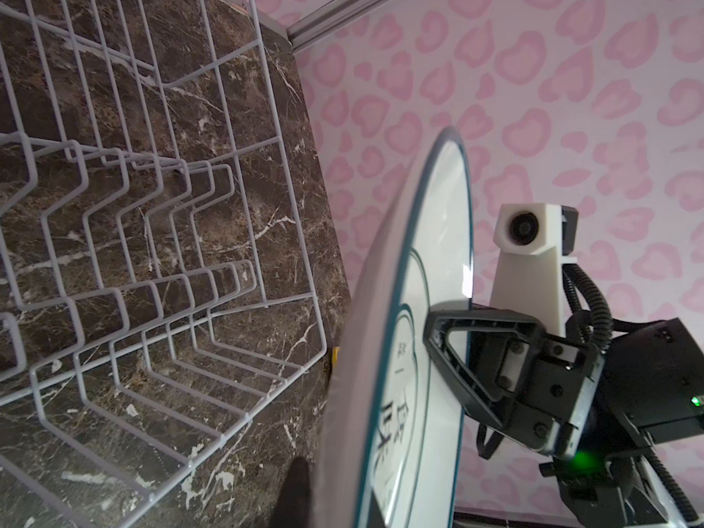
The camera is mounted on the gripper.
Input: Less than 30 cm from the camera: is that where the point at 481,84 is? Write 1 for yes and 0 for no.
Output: 0
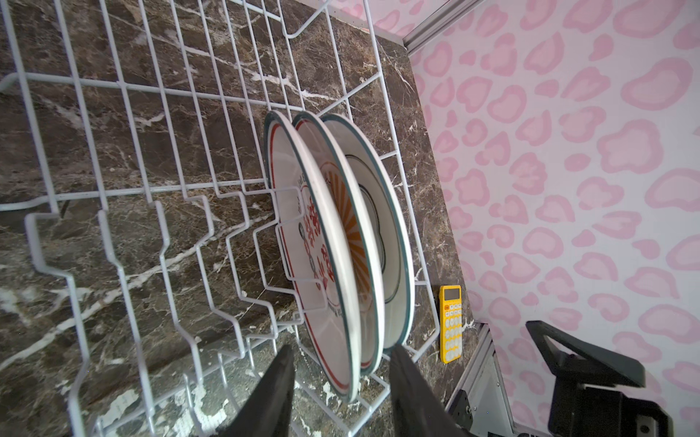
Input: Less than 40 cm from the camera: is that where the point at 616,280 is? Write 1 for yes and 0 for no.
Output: 0
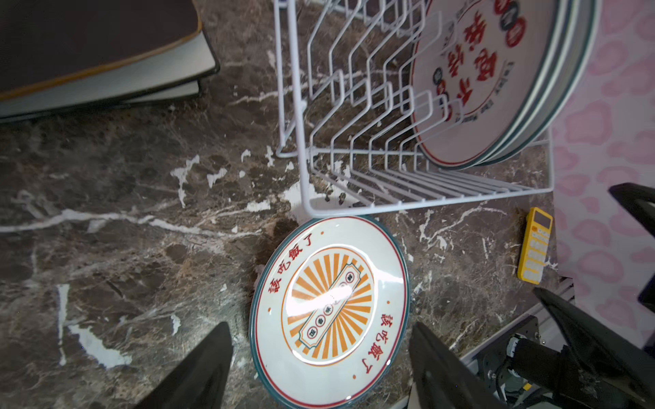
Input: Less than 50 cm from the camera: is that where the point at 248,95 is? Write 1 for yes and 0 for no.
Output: 1
